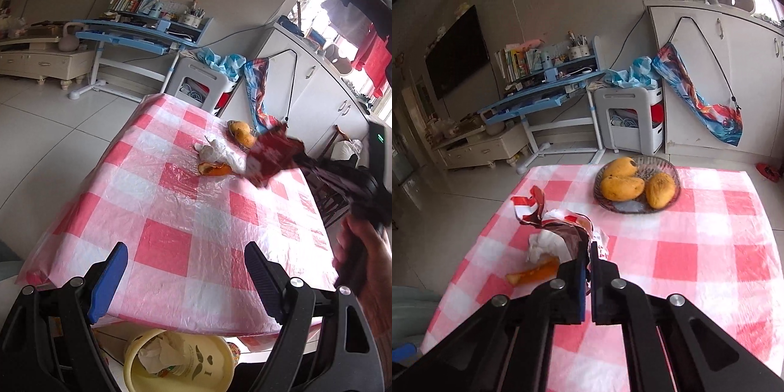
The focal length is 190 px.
Which is nearer to the camera, would you say: point 270,54 or point 235,316?
point 235,316
distance from camera to point 232,91?
around 109.5 cm
what's the real distance point 235,316 to point 232,91
around 126.2 cm
Along the viewing direction, how far away is point 48,127?
around 70.9 cm
200 cm — is point 176,91 closer than that to the camera?
yep
